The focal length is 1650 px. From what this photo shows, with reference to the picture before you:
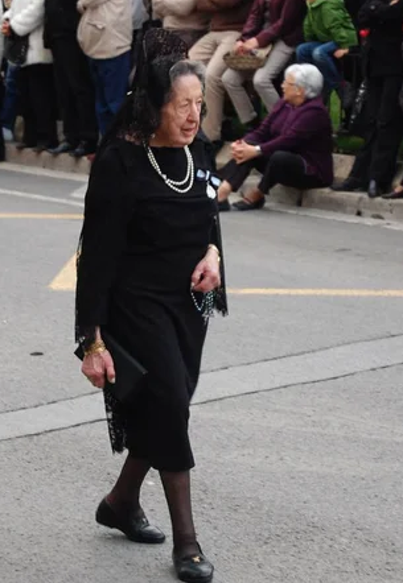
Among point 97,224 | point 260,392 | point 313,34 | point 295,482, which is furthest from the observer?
point 313,34

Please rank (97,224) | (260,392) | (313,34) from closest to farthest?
(97,224), (260,392), (313,34)

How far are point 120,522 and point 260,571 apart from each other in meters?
0.57

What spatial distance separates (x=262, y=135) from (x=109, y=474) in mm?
7142

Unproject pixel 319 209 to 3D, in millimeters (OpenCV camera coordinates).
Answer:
(955, -671, 13386)

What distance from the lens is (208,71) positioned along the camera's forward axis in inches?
561

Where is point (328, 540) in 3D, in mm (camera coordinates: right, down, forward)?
(436, 857, 5694)

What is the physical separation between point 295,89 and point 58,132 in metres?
4.21

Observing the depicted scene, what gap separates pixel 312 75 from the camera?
504 inches

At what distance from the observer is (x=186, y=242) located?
541 cm

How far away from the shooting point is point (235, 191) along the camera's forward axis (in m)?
13.6

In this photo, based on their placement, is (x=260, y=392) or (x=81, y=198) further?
(x=81, y=198)

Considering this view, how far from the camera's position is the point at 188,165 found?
5469 mm

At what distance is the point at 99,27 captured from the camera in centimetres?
1465

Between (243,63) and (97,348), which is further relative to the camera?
(243,63)

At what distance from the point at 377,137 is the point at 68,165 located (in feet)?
12.5

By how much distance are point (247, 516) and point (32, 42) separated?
10181 mm

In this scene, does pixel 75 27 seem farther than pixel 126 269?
Yes

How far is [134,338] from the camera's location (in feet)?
17.6

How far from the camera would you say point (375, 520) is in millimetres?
5895

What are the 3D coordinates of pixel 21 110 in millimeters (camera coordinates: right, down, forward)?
(-1784, -1803, 16301)

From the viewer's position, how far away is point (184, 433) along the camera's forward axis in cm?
539

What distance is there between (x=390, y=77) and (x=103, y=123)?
347 centimetres
